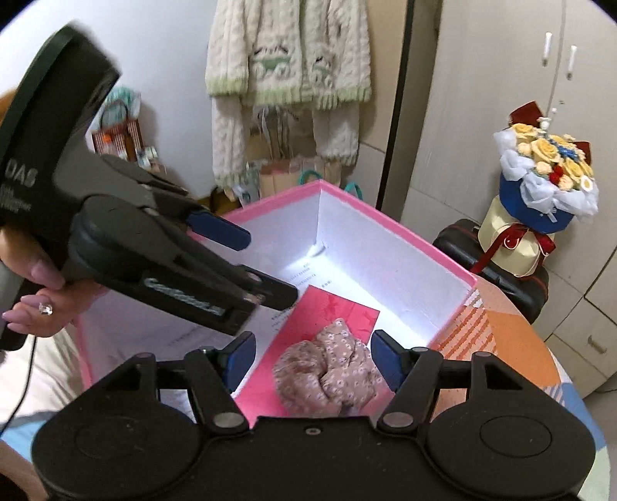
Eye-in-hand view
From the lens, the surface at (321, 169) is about 107.3 centimeters away.
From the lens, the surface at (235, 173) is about 94.4 centimeters away.
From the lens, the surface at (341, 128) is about 103.2 centimeters away.
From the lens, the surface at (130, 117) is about 93.8 centimeters away.
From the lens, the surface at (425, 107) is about 77.8 centimeters away.
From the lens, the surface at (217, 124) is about 81.7 centimeters away.
